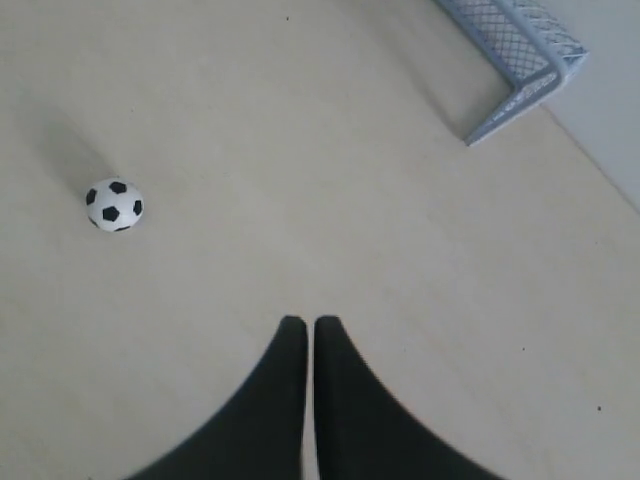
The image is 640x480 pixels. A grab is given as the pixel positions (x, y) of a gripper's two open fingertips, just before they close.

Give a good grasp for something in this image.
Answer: [[74, 228], [157, 195]]

